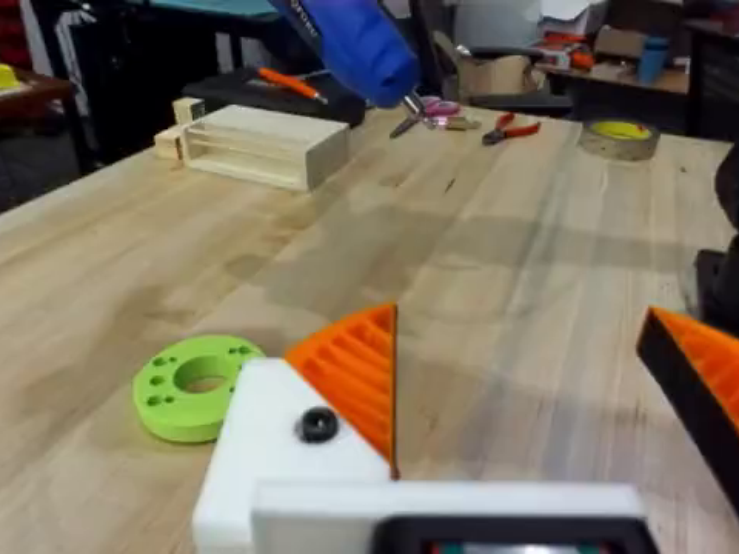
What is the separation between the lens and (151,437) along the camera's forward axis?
0.359 m

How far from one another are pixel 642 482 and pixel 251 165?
55.0 cm

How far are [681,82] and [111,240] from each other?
7.087 feet

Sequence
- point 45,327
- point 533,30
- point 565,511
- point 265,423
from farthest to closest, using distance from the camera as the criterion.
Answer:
point 533,30 > point 45,327 > point 265,423 > point 565,511

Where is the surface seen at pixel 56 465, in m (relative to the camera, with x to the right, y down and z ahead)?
(-0.188, 0.114, 0.341)

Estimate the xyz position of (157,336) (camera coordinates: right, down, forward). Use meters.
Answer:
(-0.166, 0.047, 0.445)

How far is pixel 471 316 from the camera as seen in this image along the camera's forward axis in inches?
18.47

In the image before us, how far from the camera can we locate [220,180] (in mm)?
700

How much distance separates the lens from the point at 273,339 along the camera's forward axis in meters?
0.443

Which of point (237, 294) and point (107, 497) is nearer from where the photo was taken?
point (107, 497)

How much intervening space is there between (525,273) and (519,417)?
18.7 cm

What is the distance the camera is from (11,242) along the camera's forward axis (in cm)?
56.8

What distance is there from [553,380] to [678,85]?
2.054 metres

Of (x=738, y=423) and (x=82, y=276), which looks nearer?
(x=738, y=423)

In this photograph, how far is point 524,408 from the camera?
1.251 ft

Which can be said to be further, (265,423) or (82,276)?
(82,276)

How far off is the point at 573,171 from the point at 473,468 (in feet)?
1.677

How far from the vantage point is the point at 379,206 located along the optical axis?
25.21 inches

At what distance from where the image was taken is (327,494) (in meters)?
0.104

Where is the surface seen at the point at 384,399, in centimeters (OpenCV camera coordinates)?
(0.4, 3.4, 15.5)

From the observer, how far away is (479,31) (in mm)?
2100

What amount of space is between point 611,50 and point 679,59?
29.4cm

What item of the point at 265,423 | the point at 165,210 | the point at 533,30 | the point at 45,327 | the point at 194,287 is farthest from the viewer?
the point at 533,30
